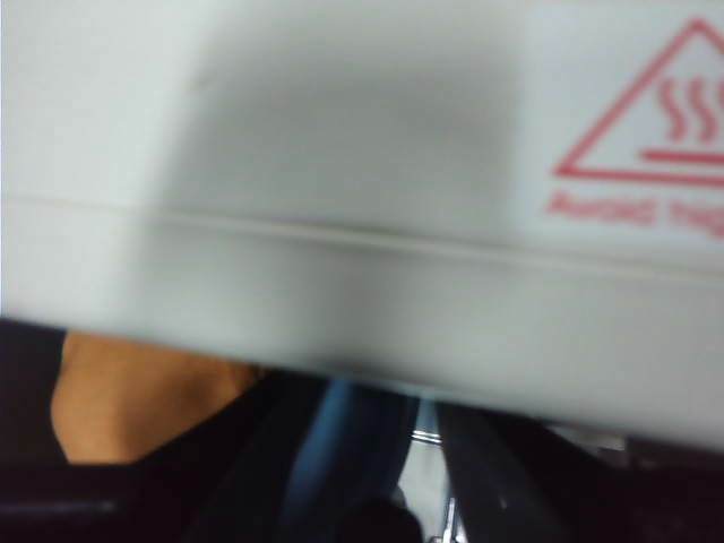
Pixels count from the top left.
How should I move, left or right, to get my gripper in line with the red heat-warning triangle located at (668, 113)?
right
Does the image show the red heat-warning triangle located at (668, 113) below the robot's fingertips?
no
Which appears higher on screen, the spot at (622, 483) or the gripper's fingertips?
the gripper's fingertips
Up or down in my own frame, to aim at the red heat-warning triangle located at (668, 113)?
up
